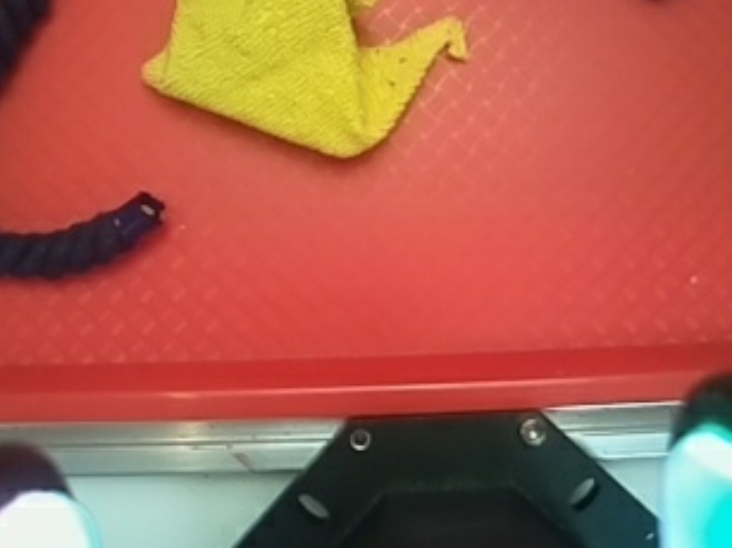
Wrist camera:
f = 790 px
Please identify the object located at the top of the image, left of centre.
It is a yellow cloth with a textured weave.
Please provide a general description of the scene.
A red surface with a raised edge and a faint diamond-patterned texture fills most of the view, with a folded yellow cloth lying near the top. A dark, twisted, rope-like object extends in from the left side, and another dark item is partly visible in the upper-left corner. Along the bottom are a metallic strip, a black bracket with holes and screws, and the gripper's fingertips at either side.
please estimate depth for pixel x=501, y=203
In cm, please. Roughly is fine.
28 cm
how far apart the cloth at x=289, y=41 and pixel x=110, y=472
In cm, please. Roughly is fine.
16 cm
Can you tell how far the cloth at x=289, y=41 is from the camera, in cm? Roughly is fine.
24 cm
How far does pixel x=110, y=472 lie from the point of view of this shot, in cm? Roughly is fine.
29 cm
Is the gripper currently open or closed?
The gripper is open.
